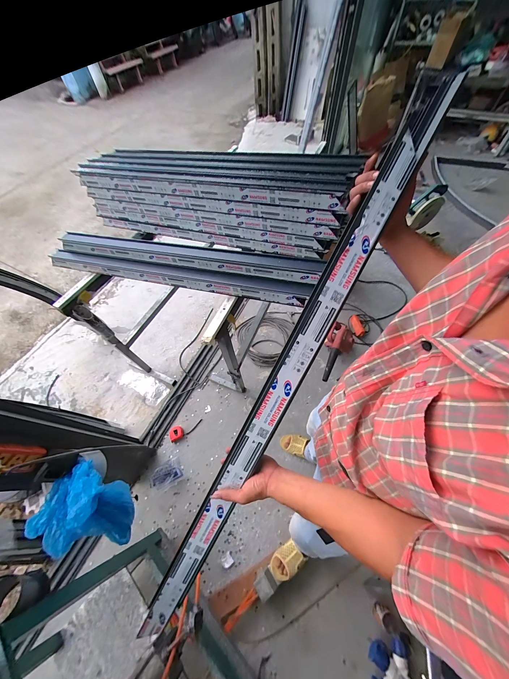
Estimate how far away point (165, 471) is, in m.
1.204
